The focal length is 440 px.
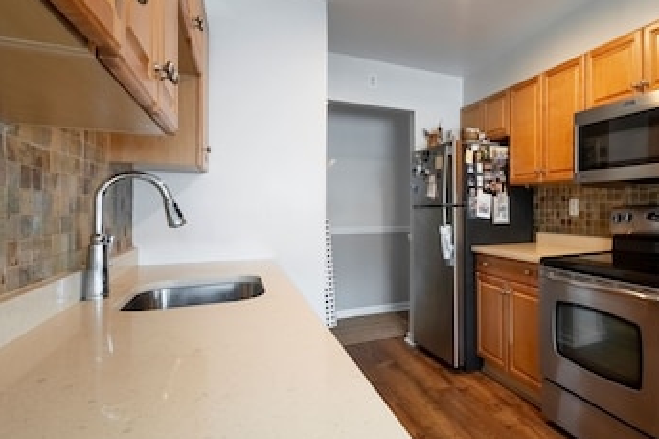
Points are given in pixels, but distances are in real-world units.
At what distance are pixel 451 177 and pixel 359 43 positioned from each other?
1162 mm

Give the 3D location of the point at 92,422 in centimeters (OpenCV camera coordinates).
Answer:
(-29, 27, 64)

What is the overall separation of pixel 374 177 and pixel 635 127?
9.60 ft

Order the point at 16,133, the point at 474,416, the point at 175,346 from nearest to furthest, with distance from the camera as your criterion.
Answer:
the point at 175,346 < the point at 16,133 < the point at 474,416

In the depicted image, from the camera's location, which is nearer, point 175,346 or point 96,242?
point 175,346

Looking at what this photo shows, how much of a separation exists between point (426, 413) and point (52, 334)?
185 centimetres

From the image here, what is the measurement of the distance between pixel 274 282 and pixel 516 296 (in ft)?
4.82

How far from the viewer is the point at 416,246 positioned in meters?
3.39

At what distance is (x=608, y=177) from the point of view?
75.1 inches

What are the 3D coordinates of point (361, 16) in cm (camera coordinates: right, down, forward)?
(24, -124, 283)

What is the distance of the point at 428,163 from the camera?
10.4 feet

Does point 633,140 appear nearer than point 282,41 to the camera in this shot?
Yes

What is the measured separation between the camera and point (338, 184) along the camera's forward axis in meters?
4.52

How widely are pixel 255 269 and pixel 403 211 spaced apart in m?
2.78

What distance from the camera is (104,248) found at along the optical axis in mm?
1527

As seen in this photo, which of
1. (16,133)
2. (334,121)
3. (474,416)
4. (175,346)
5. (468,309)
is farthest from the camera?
(334,121)

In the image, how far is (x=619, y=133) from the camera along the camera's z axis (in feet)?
6.14

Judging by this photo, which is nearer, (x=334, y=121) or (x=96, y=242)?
(x=96, y=242)

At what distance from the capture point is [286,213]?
100 inches

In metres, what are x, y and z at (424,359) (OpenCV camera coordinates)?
(0.74, 1.05, 3.18)

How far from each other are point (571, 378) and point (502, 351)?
0.68 meters

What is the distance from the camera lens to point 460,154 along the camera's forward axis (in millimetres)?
2863

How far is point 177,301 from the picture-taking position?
182 centimetres
